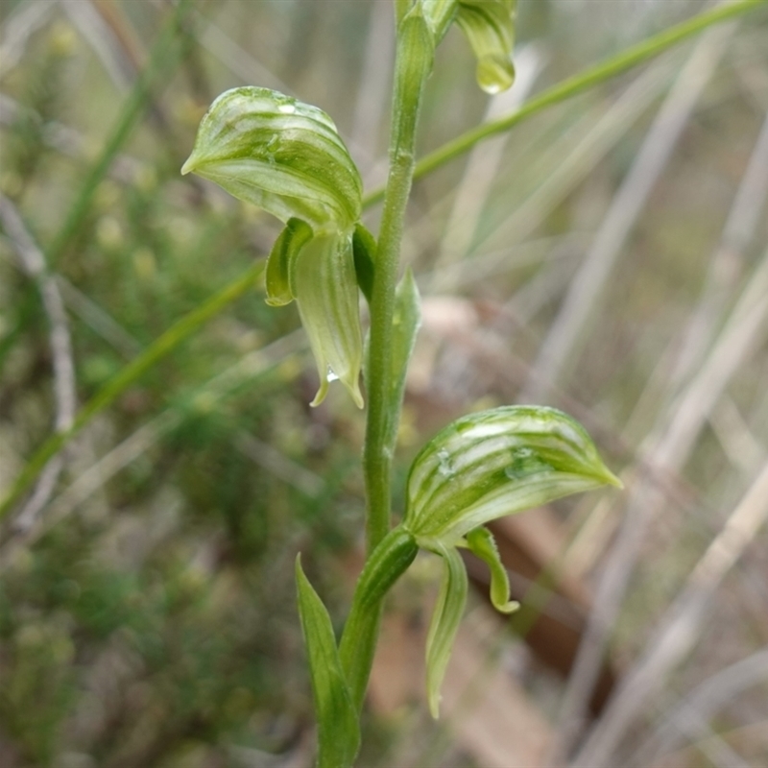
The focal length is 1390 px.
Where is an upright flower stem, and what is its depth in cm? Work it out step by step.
Pixel: (383, 344)
Edge pixels: (359, 708), (412, 12)
Size in pixels = √((412 − 359)² + (708 − 12)²) = 698 px
Real size ≈ 5.0 cm
Depth = focal length × real size / size in pixels = 1390 × 5.0 / 698 = 10.0 cm
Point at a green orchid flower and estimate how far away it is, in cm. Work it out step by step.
Pixel: (308, 205)
Edge pixels: (248, 87), (360, 407)
Size in pixels = √((360 − 248)² + (407 − 87)²) = 339 px
Real size ≈ 2.4 cm
Depth = focal length × real size / size in pixels = 1390 × 2.4 / 339 = 9.8 cm
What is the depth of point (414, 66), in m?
0.100
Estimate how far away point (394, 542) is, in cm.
10.0
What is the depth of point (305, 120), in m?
0.098
